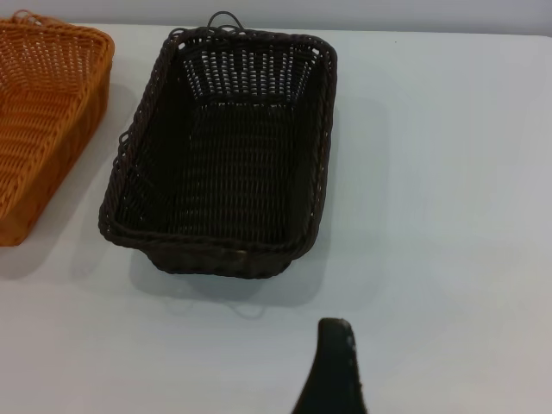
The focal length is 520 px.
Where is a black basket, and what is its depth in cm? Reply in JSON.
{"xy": [224, 250], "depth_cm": 44.2}
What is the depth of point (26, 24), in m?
0.642
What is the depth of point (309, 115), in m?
0.593
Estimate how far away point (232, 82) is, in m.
0.651
